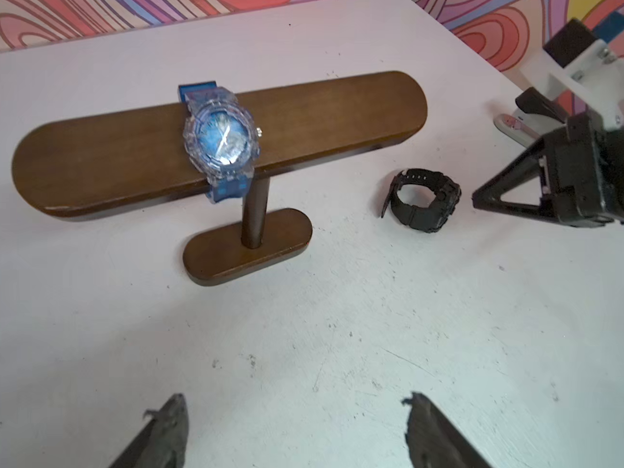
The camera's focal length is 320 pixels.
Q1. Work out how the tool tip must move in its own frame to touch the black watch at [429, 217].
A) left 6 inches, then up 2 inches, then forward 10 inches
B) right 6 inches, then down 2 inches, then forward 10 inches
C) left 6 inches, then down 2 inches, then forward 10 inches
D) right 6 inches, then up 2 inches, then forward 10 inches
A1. B) right 6 inches, then down 2 inches, then forward 10 inches

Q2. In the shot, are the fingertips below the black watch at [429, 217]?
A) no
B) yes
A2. B) yes

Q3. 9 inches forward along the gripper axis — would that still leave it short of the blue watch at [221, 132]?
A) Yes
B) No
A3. B) No

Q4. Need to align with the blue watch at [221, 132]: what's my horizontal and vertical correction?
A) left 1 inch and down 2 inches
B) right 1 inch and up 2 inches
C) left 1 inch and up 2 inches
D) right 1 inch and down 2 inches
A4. C) left 1 inch and up 2 inches

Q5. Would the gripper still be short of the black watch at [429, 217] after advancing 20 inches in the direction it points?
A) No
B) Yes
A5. A) No

